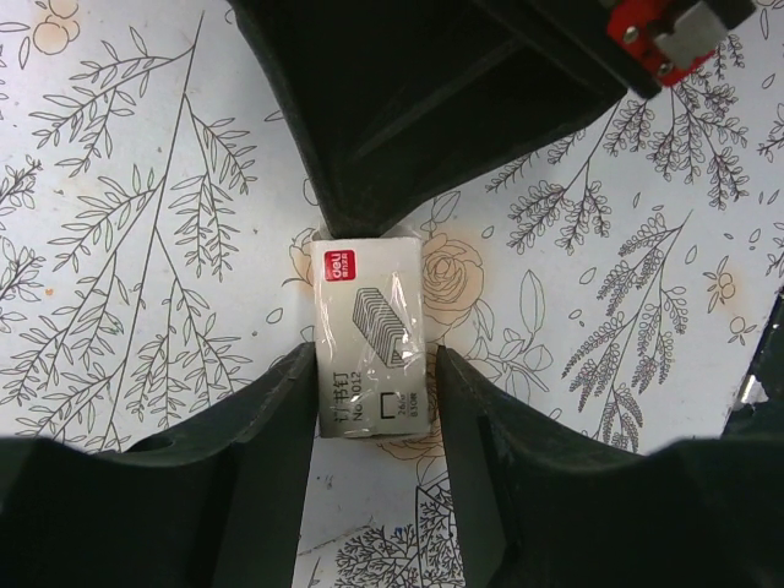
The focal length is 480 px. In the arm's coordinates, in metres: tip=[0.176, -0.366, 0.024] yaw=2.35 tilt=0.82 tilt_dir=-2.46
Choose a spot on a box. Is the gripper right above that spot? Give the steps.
Box: at (371, 355)
Going straight down, the gripper lands at: (378, 356)
Gap right in the picture ≈ -0.004 m
Gap up in the picture ≈ 0.004 m
Picture right, in the arm's axes = (cos(yaw), sin(yaw)) = (cos(2.35), sin(2.35)) = (-0.703, 0.711)
Picture up, in the arm's axes = (-sin(yaw), cos(yaw)) = (-0.711, -0.703)
Move = gap right · picture right + gap up · picture up = -0.004 · (-0.703, 0.711) + 0.004 · (-0.711, -0.703) = (0.000, -0.006) m
Target = tip + move = (0.176, -0.366) + (0.000, -0.006) = (0.176, -0.372) m
Length of the move = √(0.000² + (-0.006)²) = 0.006 m
Lined up (within 0.02 m)? 0.006 < 0.02, so yes
